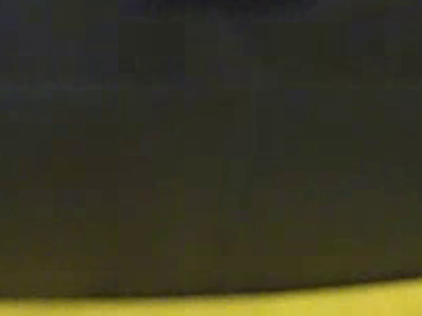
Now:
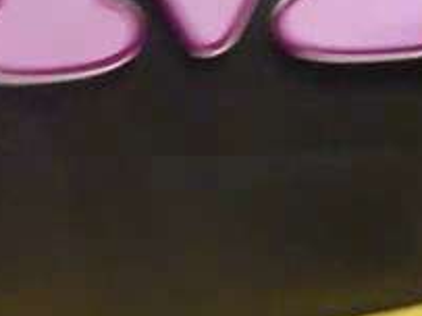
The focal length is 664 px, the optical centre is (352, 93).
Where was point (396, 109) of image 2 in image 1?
out of view
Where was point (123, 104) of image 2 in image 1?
[337, 15]
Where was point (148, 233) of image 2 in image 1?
[341, 163]
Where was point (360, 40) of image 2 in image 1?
out of view
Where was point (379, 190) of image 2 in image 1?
out of view
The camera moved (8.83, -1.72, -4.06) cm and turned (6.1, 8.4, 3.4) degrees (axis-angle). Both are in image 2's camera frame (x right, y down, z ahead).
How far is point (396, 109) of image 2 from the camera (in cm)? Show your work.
Match in image 1: out of view, so can't triangulate
Estimated depth ~ 51.2 cm
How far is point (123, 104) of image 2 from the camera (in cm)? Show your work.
Match in image 1: (337, 15)
Lens distortion: too large to triangulate
Estimated depth ~ 44.2 cm
